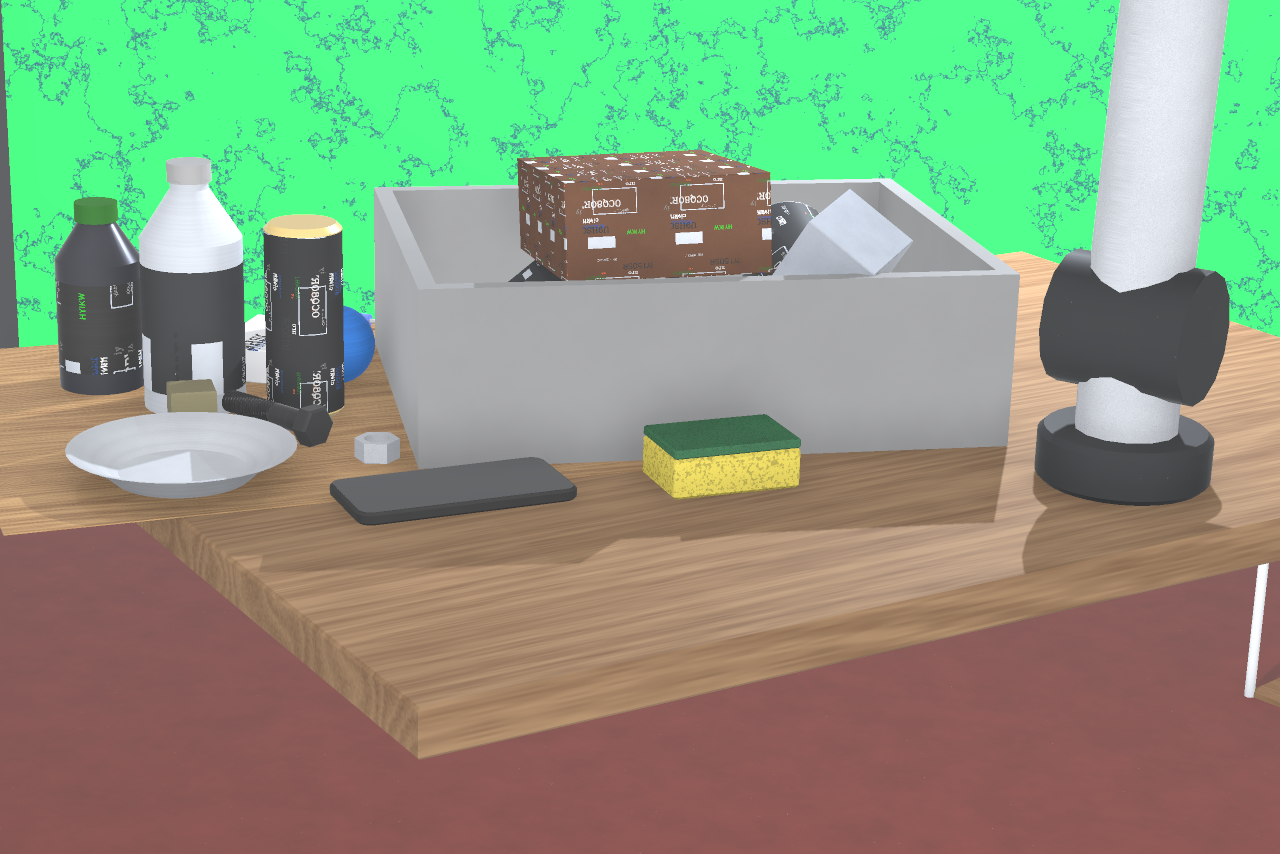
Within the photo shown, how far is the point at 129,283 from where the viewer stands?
1.745m

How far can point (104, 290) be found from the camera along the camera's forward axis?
173.4cm

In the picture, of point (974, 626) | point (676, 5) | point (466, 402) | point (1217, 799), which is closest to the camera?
point (974, 626)

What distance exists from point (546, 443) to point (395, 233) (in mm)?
203

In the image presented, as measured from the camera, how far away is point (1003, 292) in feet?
5.456

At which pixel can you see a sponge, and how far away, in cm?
(721,456), 158.1 cm

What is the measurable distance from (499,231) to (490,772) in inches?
44.37

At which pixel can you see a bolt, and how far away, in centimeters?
(295, 420), 165.5 centimeters

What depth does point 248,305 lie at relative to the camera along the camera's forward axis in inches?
162.63

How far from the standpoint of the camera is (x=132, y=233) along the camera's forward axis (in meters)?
4.104

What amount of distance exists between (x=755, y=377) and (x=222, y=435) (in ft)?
1.154

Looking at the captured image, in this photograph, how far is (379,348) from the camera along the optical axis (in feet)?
6.122

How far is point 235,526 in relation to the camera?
1.513 metres

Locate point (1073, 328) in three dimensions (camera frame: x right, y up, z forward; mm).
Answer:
(274, 62, 1586)

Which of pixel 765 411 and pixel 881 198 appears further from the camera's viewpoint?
pixel 881 198

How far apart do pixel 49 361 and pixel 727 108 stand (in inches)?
89.72

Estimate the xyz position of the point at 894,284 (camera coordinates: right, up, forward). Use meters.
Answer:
(0.167, 0.094, 1.646)

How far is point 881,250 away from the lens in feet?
5.476

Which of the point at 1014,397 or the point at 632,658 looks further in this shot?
the point at 1014,397
